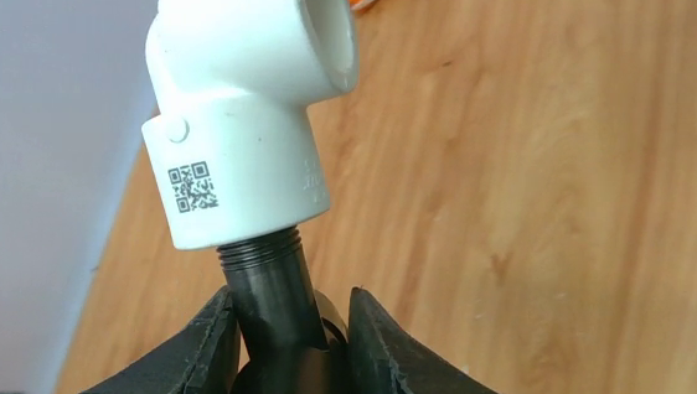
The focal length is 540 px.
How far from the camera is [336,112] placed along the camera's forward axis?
1.699 feet

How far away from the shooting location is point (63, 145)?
25.24 inches

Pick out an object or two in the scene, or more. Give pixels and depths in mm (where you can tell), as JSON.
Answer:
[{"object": "dark metal water faucet", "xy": [275, 294]}, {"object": "elbow", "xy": [248, 96], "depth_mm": 105}]

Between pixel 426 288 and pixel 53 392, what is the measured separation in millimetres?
498

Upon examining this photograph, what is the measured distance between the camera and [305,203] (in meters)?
0.112

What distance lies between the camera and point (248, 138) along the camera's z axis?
0.105 m

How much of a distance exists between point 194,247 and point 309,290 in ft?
0.092

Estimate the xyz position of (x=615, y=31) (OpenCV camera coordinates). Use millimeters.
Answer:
(184, -114, 396)

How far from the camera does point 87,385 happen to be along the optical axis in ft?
1.879

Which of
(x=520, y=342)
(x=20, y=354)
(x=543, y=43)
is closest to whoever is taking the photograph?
(x=520, y=342)

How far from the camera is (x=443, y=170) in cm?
42.8

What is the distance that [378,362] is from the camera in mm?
96

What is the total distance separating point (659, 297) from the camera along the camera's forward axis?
316mm

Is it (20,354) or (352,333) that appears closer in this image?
(352,333)

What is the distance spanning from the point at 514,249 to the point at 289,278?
0.939 feet

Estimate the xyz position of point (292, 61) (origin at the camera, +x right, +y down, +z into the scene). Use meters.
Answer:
(-0.011, -0.025, 0.101)

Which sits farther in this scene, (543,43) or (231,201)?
(543,43)
